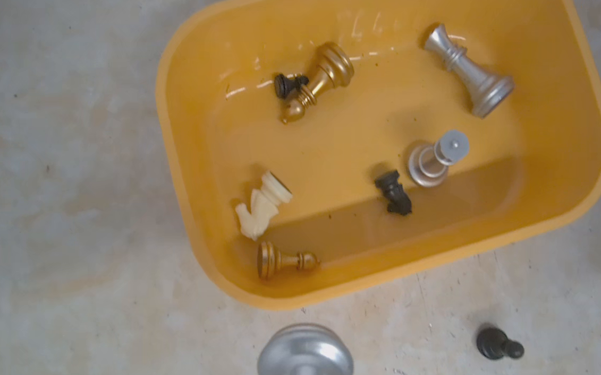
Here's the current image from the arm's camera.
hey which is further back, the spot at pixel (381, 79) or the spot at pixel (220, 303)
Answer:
The spot at pixel (381, 79).
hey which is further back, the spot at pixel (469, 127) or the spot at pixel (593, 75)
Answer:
The spot at pixel (469, 127).
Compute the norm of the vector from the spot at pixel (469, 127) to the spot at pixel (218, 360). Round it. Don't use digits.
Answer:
Twenty-four centimetres.
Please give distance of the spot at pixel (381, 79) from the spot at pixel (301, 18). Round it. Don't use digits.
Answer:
Eight centimetres.
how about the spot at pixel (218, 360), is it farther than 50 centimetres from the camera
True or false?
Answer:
False.
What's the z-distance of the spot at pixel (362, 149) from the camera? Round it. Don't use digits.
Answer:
Twenty-six centimetres.
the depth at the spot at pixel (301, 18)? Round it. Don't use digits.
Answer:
Twenty-three centimetres.
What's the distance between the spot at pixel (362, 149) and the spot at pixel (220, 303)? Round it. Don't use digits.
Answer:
Fourteen centimetres.
